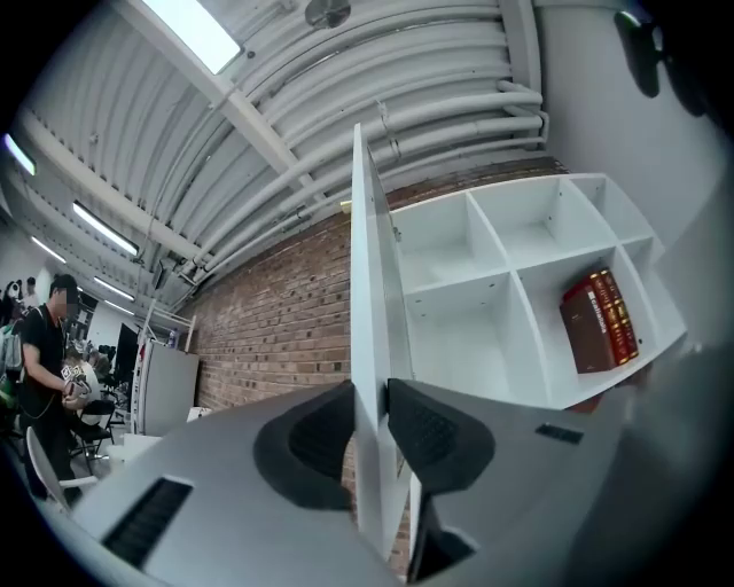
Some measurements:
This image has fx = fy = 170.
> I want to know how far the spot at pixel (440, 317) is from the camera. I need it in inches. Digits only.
22.6
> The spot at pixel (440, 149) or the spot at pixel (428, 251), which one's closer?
spot at pixel (428, 251)
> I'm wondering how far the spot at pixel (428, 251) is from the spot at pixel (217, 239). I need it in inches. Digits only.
72.1
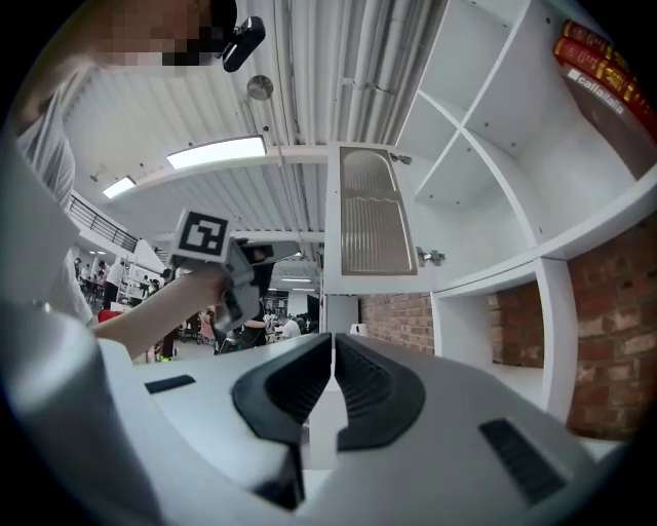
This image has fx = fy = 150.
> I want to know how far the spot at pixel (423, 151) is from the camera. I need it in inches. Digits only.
22.1
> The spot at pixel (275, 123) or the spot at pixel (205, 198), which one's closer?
spot at pixel (275, 123)
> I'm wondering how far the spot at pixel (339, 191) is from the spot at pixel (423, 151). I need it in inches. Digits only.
18.9
